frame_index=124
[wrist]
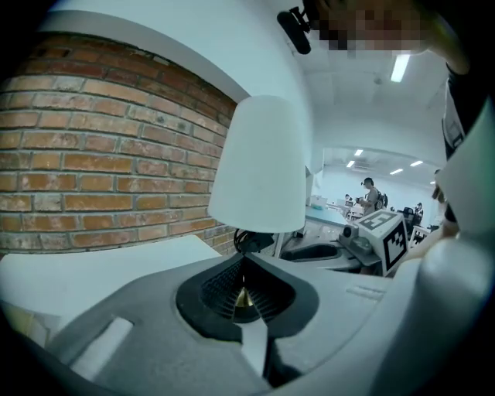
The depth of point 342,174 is 411 centimetres.
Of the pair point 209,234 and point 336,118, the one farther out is point 336,118.
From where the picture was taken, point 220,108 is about 49 centimetres away.
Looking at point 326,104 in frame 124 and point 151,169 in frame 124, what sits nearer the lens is point 151,169 in frame 124.
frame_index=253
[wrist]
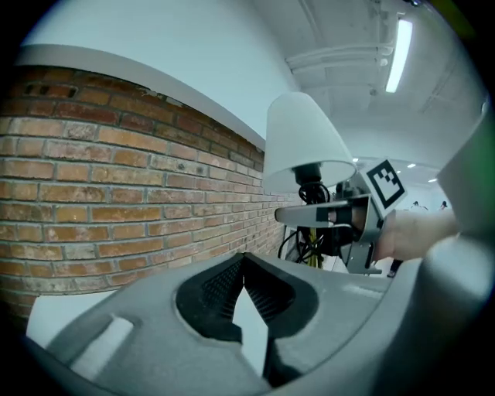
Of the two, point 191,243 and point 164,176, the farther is point 191,243.
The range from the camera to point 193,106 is 35 centimetres.
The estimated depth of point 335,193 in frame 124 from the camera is 430 centimetres.
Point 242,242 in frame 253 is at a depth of 77 centimetres.
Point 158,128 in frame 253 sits 31 centimetres from the camera.
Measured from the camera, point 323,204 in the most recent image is 14 centimetres away.
